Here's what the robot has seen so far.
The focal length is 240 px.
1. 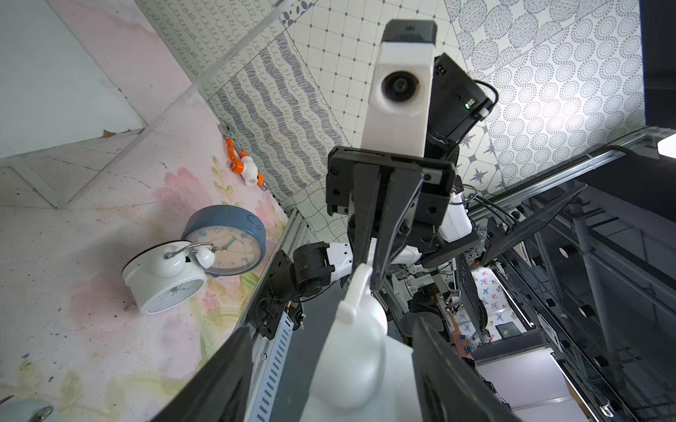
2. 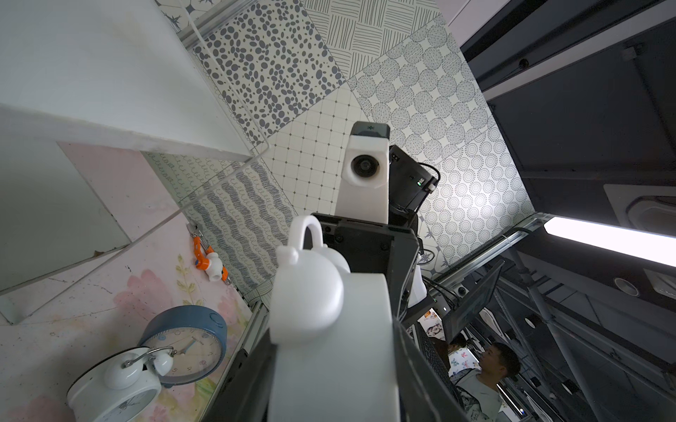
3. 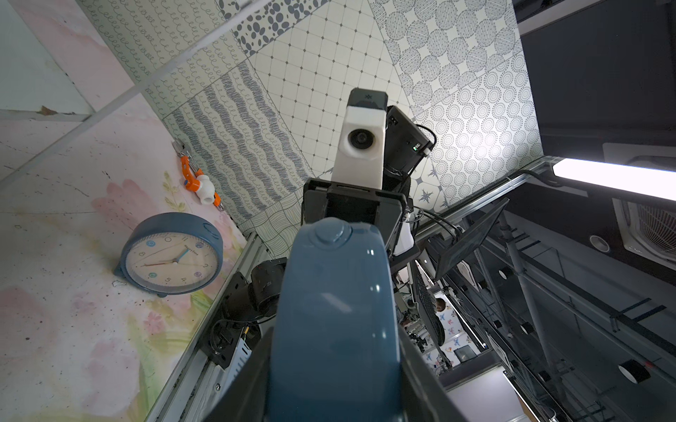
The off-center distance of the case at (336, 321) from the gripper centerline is 0.1 centimetres to the right.
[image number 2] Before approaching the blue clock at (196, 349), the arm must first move 21.9 centimetres to the left and 27.5 centimetres down.
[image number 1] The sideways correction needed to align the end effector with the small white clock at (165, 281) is 18.9 centimetres to the left.
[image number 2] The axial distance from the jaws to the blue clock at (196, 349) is 17.9 centimetres.
